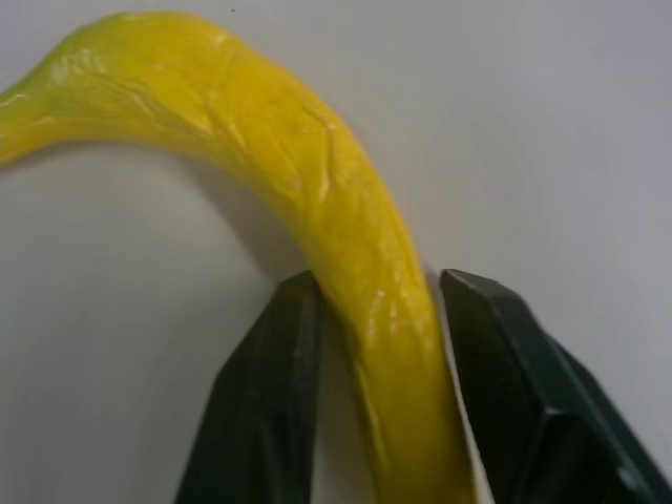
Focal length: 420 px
Prompt: what depth is the curved yellow banana at (347, 211) at
Give it in m.
Response: approx. 0.076 m

Prompt: what depth is the surface at (212, 278) at
Give it in m.
Response: approx. 0.098 m

Prompt: what depth is the surface at (436, 323) at
Give it in m.
Response: approx. 0.079 m

